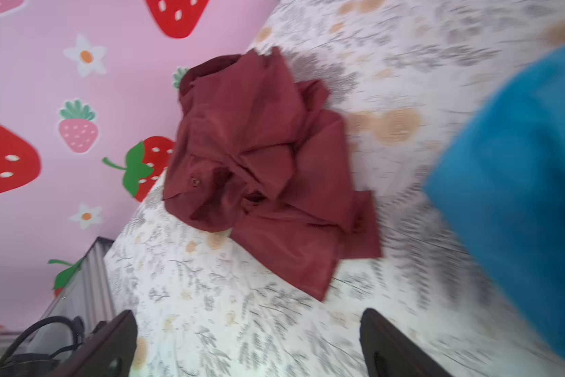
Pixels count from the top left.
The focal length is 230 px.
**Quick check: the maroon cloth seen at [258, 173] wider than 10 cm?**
Yes

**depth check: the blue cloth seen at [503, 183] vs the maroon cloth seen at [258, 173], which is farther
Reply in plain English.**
The maroon cloth is further.

